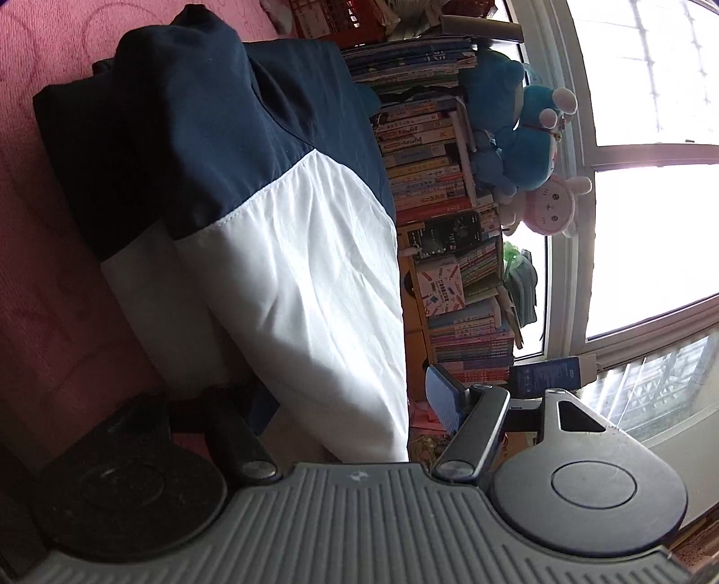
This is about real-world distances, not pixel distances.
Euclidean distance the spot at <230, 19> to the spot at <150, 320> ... 26 cm
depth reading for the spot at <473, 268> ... 76 cm
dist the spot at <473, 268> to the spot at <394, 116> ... 40 cm
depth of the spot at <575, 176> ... 69 cm
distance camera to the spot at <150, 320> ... 9 cm
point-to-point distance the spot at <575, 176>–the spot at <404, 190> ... 48 cm
